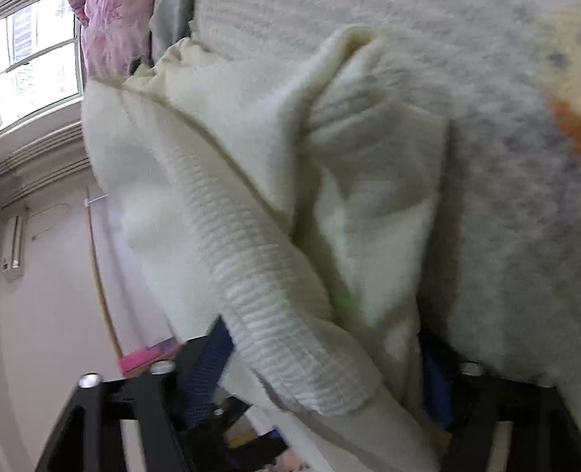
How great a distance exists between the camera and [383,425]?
7.3 cm

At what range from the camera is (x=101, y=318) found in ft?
5.618

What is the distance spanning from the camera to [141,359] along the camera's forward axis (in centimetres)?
144.0

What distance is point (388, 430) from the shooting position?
0.238ft

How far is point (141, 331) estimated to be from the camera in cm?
178.6

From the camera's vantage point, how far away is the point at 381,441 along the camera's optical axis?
0.073m

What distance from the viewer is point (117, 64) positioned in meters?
0.502

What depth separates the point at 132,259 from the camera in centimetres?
223.5

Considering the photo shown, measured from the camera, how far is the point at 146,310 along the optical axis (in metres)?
1.930

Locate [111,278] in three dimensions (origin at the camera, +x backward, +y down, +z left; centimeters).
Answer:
(-202.6, 35.2, 158.1)
